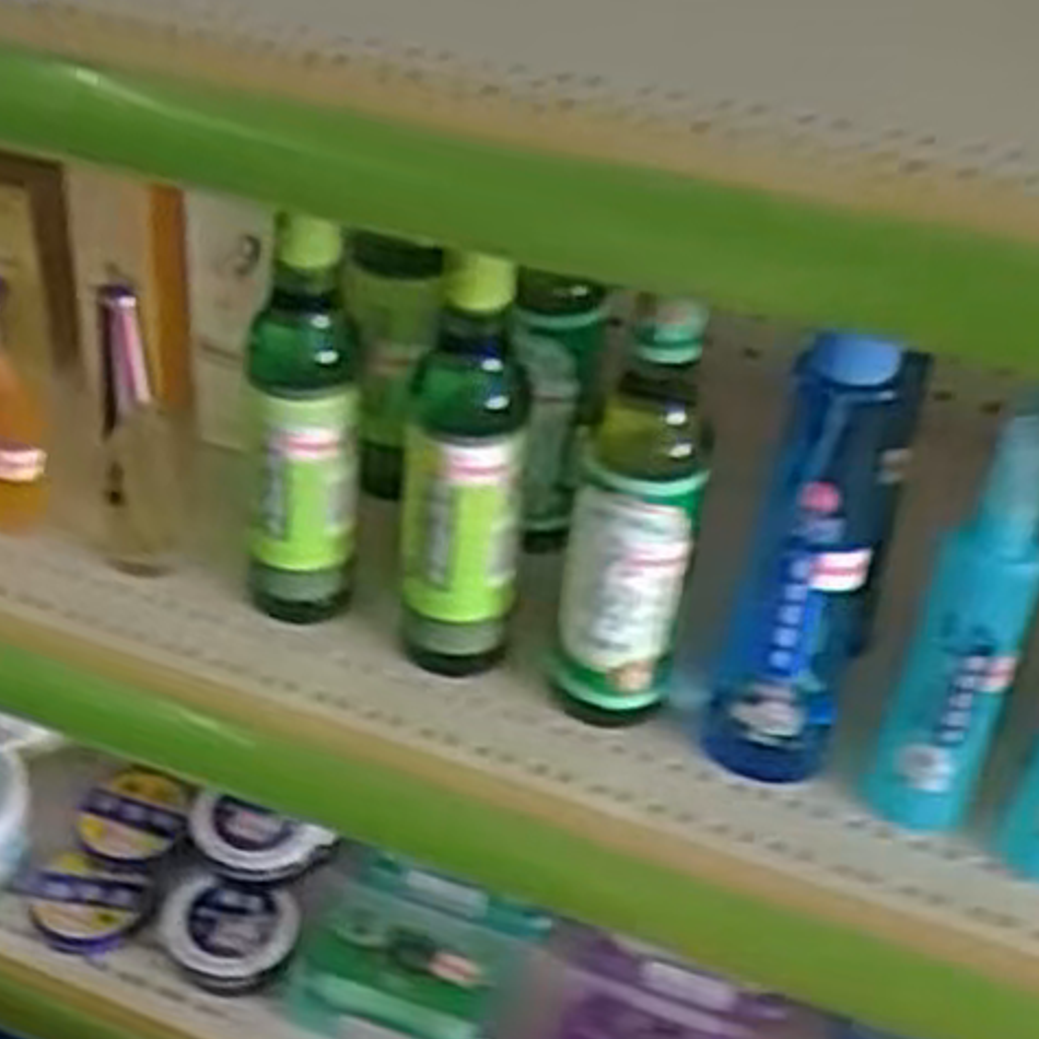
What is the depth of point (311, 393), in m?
0.67
